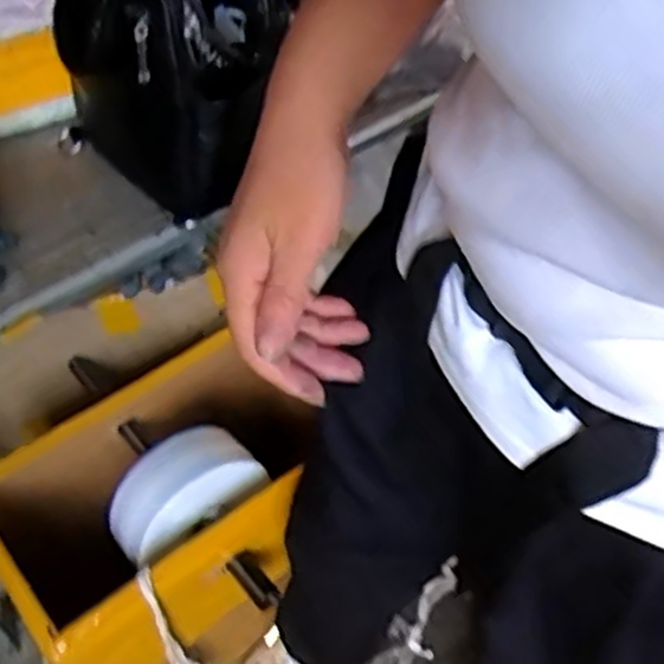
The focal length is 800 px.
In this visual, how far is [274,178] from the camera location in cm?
35.2

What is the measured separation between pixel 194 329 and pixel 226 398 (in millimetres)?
137

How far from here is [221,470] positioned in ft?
3.074

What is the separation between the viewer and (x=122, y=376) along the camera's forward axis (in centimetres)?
120.7

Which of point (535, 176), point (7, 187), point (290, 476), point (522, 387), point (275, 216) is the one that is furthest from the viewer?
point (290, 476)

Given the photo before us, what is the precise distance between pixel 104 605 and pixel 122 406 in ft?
0.908

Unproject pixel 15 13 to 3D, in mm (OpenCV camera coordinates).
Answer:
(-291, -293, 719)

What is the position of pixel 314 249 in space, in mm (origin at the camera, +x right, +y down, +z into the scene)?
(-8, -38, 359)

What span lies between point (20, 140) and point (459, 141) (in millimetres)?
539

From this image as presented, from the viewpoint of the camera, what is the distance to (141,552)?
910 millimetres

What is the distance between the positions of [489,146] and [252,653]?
35.69 inches

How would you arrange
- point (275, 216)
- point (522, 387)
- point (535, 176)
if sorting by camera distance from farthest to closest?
1. point (522, 387)
2. point (275, 216)
3. point (535, 176)

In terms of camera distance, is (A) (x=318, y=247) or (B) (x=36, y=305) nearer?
(A) (x=318, y=247)

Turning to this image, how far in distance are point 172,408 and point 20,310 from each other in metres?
0.479

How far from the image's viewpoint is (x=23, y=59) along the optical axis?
72.4 centimetres

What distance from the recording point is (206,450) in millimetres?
938

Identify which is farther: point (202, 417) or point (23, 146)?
point (202, 417)

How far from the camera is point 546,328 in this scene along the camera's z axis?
0.325 metres

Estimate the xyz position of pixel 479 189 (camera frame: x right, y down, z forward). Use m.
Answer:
(0.064, -0.062, 0.344)

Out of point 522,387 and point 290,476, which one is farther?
point 290,476

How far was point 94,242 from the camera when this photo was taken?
0.654 m

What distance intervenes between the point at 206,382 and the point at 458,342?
730mm

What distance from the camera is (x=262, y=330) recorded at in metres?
0.356
